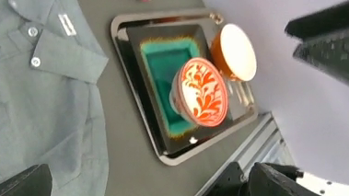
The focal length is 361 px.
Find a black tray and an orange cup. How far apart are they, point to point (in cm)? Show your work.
Black tray: at (123, 61), depth ≈ 56.4 cm
Orange cup: at (235, 52), depth ≈ 71.2 cm
Offset across the image ≈ 21.8 cm
Depth offset = 71.2 − 56.4 = 14.8 cm
Total distance = √(offset across the image² + depth offset²) = √(21.8² + 14.8²) = 26.3 cm
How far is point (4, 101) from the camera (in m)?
0.41
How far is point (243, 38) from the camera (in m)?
0.74
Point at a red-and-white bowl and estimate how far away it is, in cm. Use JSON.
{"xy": [200, 88], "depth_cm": 63.2}
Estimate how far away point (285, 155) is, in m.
0.86
